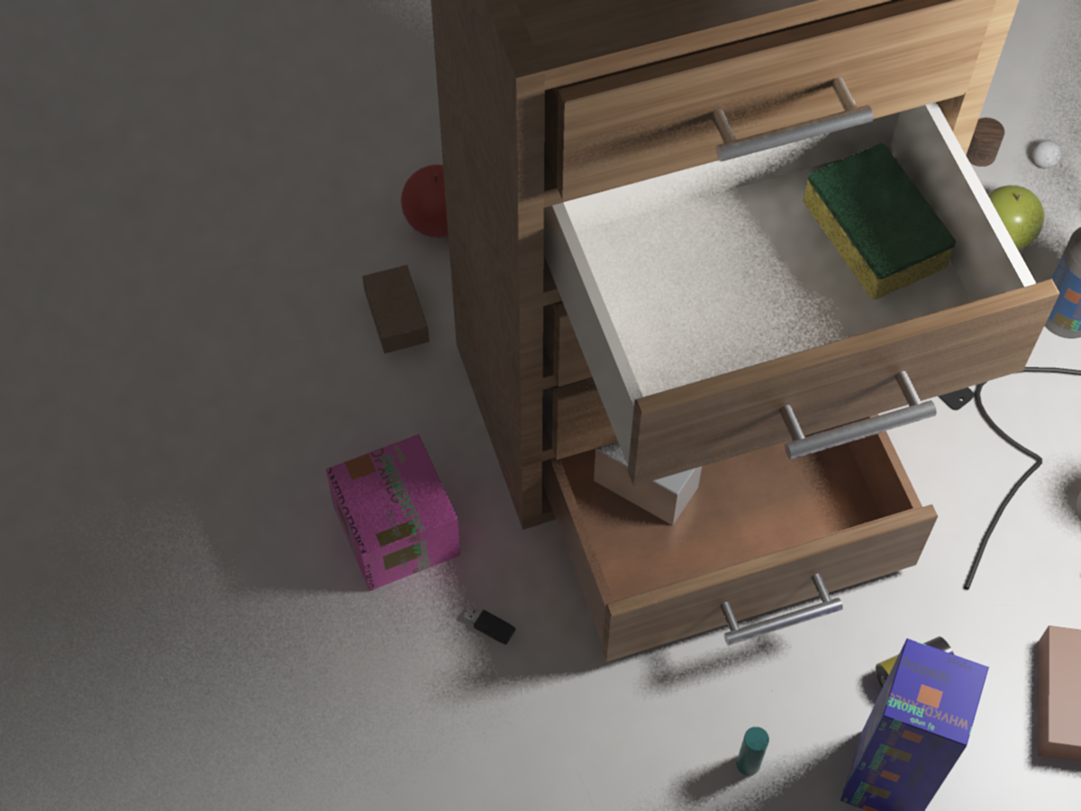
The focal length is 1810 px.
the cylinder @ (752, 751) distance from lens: 4.8 feet
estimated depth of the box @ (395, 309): 5.6 feet
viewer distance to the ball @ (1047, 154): 5.9 feet
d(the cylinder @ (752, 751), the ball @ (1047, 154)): 2.3 feet
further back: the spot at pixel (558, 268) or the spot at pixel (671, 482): The spot at pixel (671, 482)
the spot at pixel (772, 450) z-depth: 5.4 feet
